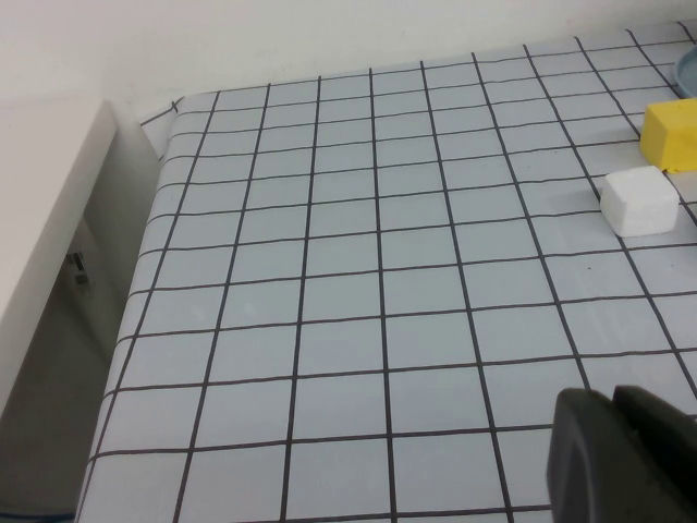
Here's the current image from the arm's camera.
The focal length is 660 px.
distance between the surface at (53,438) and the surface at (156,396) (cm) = 35.5
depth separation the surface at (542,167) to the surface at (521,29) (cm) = 14.9
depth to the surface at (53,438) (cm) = 63.6
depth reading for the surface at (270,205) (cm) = 47.3
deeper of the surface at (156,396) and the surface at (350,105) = surface at (350,105)
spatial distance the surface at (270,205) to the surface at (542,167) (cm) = 19.4
